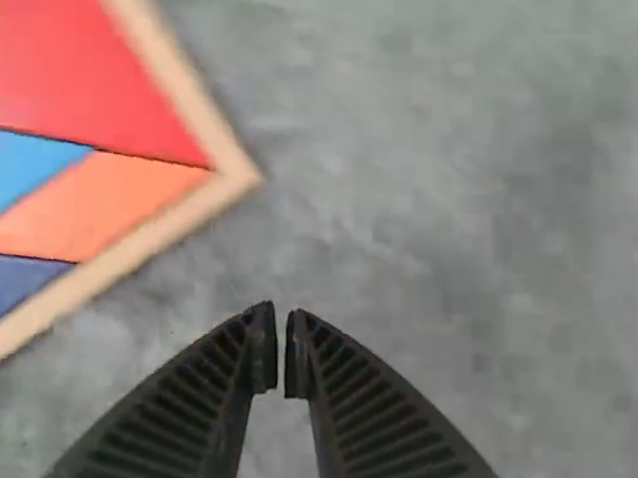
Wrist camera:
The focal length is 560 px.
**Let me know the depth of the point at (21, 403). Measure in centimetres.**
Approx. 18 centimetres.

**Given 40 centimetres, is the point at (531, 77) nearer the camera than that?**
Yep.

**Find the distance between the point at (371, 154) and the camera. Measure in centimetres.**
Approx. 19 centimetres.

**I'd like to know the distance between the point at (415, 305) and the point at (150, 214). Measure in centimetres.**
Approx. 10 centimetres.

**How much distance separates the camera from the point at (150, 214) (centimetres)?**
Approx. 17 centimetres.

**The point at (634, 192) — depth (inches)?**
Approx. 9 inches.

